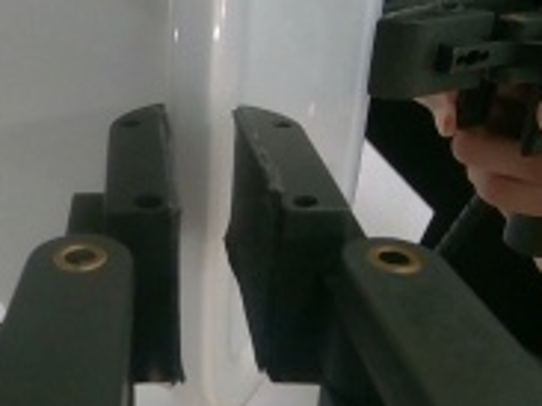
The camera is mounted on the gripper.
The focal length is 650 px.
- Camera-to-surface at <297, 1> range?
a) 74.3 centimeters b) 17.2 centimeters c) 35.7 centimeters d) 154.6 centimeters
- b
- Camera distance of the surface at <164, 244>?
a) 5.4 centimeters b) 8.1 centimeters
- b
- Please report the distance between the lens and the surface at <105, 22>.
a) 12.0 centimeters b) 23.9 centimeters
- a
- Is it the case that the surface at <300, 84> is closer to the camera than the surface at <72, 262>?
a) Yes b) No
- b
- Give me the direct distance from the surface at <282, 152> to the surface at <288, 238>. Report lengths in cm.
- 1.9 centimeters
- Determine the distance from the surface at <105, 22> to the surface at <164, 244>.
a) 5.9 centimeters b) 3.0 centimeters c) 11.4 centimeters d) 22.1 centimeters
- a
